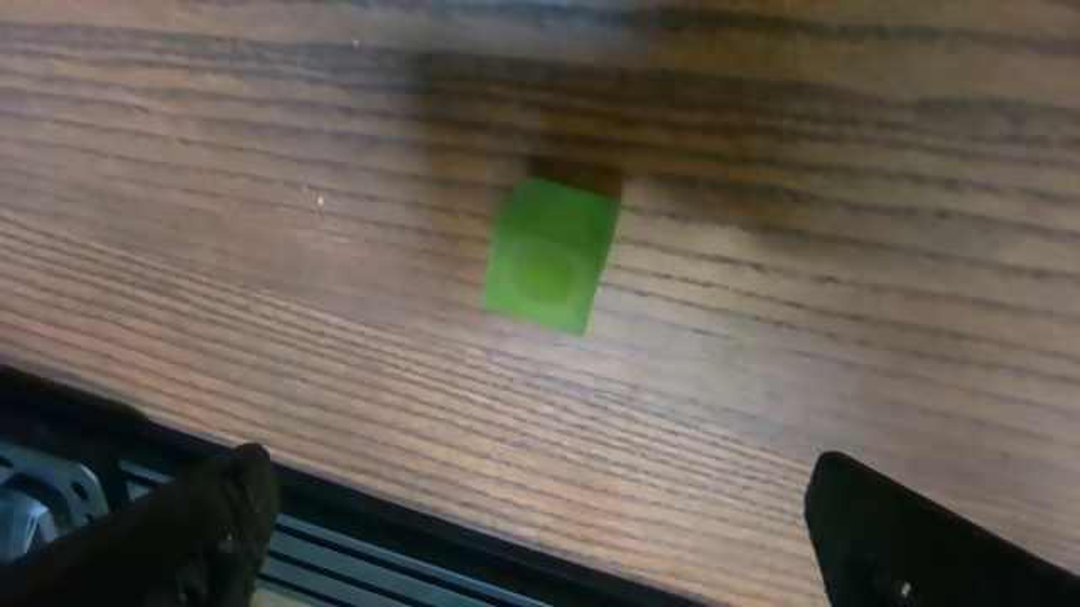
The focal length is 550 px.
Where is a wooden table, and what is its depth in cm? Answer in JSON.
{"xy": [878, 201], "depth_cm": 12.6}
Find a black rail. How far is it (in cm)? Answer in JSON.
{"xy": [338, 557], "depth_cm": 22.9}
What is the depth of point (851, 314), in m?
0.14
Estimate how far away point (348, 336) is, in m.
0.18
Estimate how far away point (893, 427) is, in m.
0.15
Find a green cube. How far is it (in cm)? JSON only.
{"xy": [549, 255], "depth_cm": 12.2}
